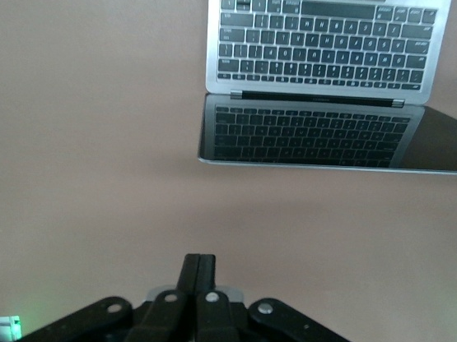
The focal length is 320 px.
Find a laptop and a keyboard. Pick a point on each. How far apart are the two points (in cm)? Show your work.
Laptop: at (324, 26), depth ≈ 39.6 cm
Keyboard: at (275, 39), depth ≈ 39.9 cm
Offset across the image ≈ 6.3 cm
Depth offset = 39.9 − 39.6 = 0.3 cm
Distance = √(offset across the image² + depth offset²) = √(6.3² + 0.3²) = 6.3 cm
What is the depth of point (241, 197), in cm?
46.0
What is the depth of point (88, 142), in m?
0.43
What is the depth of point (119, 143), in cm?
43.5
